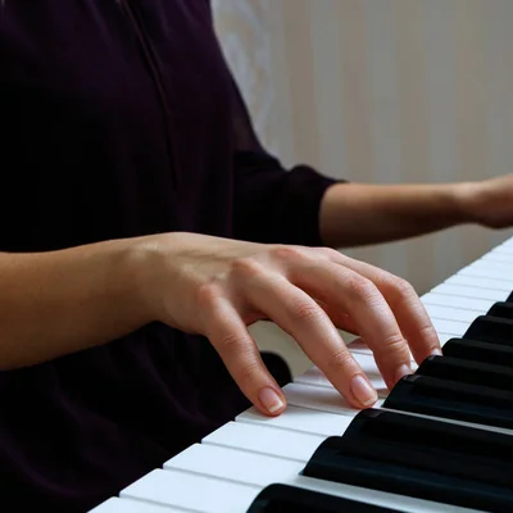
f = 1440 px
how far the black key at [463, 441] from the white key at [235, 464]
No need to be exact. Answer: Roughly 84 millimeters in a straight line.
How far away does the black key at [463, 441] sit from the point where this was shot? No need to be exact. Answer: That's 530 millimeters.
Checking: how far is the white key at [235, 464] from my camera right now? No need to be exact. Answer: 526 millimeters from the camera.
What's the camera's distance to the spot at [150, 159]? No need to be exact. Answer: About 786 millimeters.
Which is the more faraway one, the spot at [449, 367] or the spot at [128, 108]? Answer: Looks like the spot at [128, 108].
i need the depth for the spot at [269, 402]
No need to be exact. Answer: I'd say 560 millimeters.
Measure the straight-line distance from the spot at [128, 108] to the spot at [150, 159]. No need to be exact. Answer: Around 36 millimeters, point to point.
